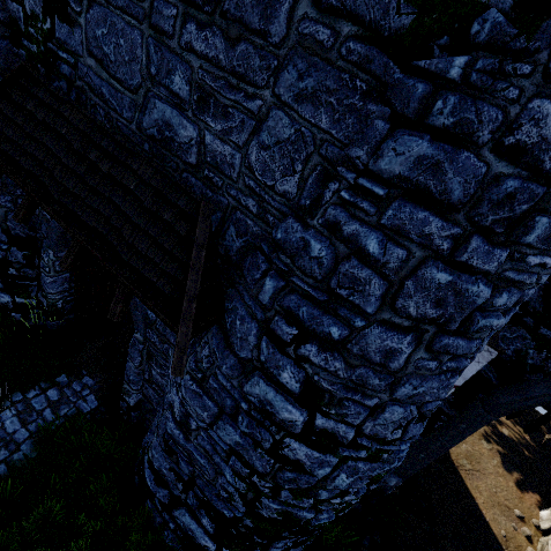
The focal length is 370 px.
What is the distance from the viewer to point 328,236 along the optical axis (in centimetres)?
390

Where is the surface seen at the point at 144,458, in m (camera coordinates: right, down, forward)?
(-2.79, 3.91, 7.50)

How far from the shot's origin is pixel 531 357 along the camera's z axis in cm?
645

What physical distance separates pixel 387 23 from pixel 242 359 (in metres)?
3.81

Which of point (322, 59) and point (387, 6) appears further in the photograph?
point (322, 59)

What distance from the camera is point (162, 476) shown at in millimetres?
7089

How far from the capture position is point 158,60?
4636mm

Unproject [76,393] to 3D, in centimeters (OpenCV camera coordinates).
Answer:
(-482, 288, 852)

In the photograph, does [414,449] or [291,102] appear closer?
[291,102]

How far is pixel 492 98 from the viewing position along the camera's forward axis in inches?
115

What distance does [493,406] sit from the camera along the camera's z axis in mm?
6836

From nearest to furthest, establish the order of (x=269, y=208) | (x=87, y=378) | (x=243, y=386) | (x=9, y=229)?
(x=269, y=208), (x=243, y=386), (x=9, y=229), (x=87, y=378)

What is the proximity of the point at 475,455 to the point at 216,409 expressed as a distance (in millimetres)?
10999

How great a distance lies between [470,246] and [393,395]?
6.04 ft

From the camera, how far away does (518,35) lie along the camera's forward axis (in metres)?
2.77

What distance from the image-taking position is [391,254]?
354 centimetres

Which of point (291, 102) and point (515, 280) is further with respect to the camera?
point (291, 102)

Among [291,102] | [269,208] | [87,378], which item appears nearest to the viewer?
[291,102]

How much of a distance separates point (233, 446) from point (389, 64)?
16.0ft

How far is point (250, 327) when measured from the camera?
4661 mm

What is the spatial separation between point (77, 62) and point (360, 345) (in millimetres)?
5664

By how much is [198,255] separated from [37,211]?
555 centimetres

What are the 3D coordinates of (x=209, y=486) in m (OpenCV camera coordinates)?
(-1.11, 3.58, 5.95)
